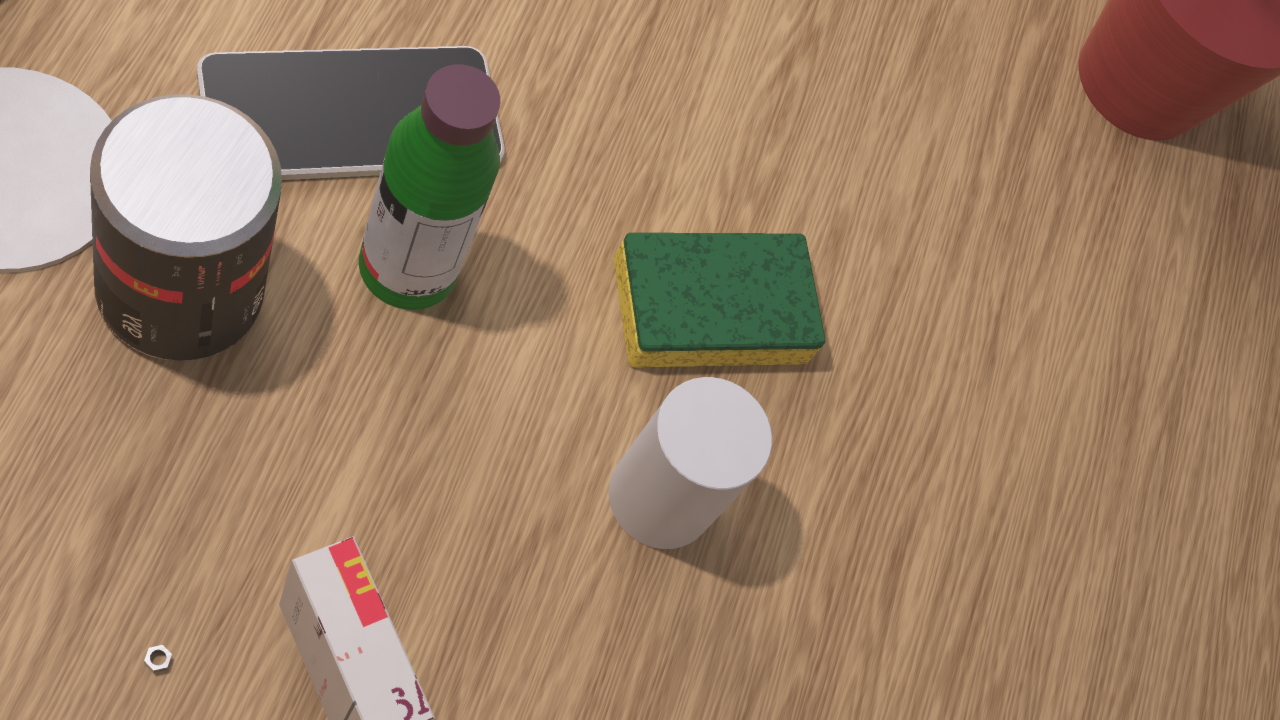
Q1. In this image, is the sponge at (717, 299) narrower than 12 cm? True or false?
A1. True.

Q2. In this image, is the can at (182, 224) narrower than 3.1 cm? True or false?
A2. False.

Q3. In this image, is the bottle at (432, 190) narrower than 2 cm? True or false?
A3. False.

Q4. how far apart the sponge at (717, 299) and the nut at (154, 651)
A4. Roughly 30 cm.

Q5. If you measured the sponge at (717, 299) with a tape, what would you get along its longest side?
A5. Roughly 10 cm.

Q6. The can at (182, 224) and the sponge at (717, 299): which of them is farther from the lens?
A6. The sponge.

